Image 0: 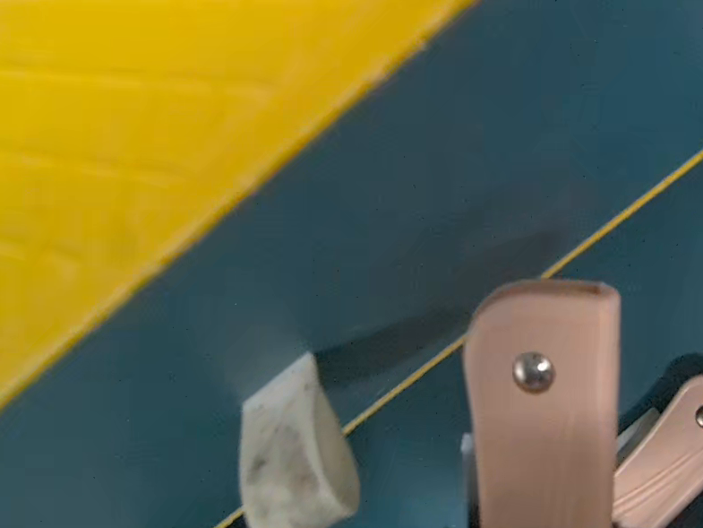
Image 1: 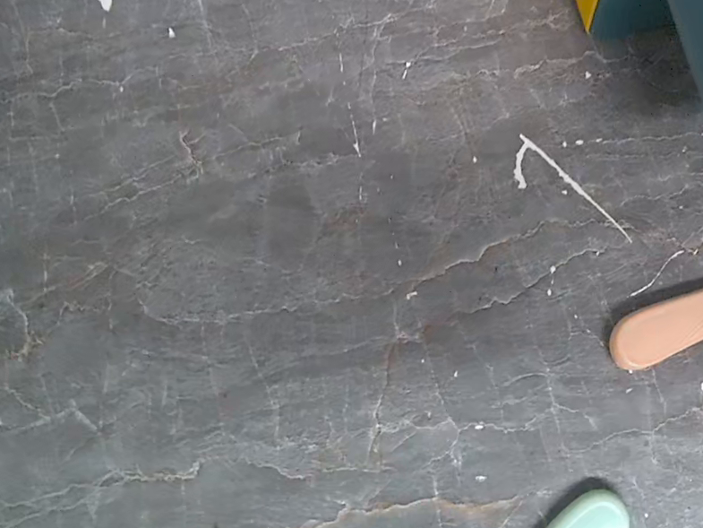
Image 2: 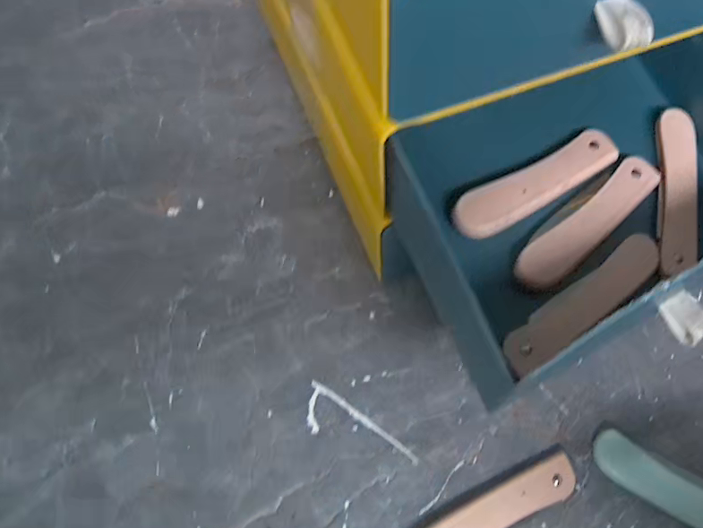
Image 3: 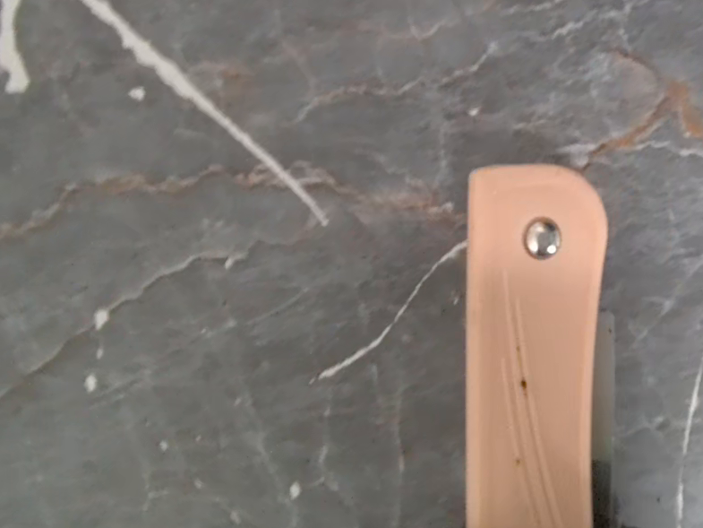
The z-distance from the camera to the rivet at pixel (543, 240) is 8.5 centimeters.
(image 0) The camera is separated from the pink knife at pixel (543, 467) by 7.1 centimeters.
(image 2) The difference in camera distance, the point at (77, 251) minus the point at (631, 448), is 7.1 centimeters.
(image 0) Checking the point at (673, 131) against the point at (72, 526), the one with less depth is the point at (673, 131).
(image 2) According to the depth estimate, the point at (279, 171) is 39.9 centimeters from the camera.
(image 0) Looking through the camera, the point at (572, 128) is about 7.1 centimeters away.
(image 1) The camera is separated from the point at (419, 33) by 29.1 centimeters.
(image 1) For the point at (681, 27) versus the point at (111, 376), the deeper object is the point at (111, 376).
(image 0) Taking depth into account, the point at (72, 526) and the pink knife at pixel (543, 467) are 6.7 centimeters apart.
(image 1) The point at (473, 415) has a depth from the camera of 24.9 centimeters.
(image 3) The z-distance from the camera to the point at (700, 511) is 8.5 centimeters.
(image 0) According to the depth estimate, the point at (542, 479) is 7.1 centimeters from the camera.
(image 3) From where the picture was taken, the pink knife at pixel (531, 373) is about 8.4 centimeters away.
